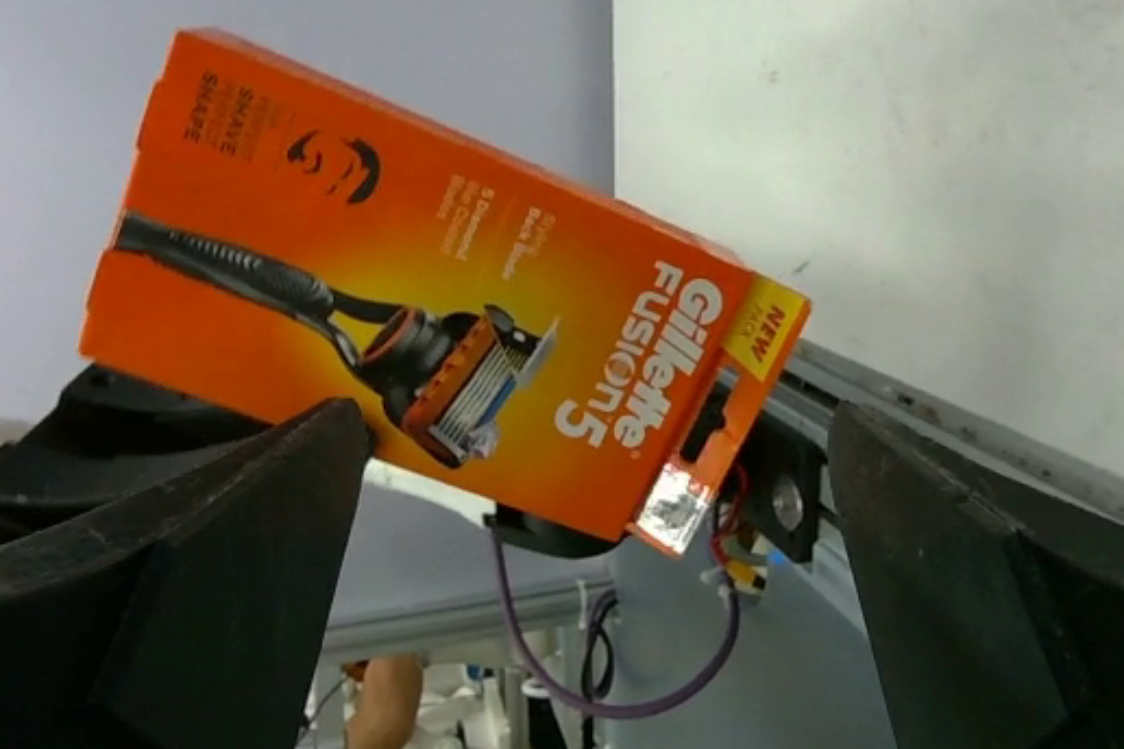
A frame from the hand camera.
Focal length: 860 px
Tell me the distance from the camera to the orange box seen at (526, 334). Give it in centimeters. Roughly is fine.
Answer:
26
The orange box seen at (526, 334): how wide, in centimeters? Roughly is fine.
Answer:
10
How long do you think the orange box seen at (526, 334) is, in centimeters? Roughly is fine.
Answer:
19
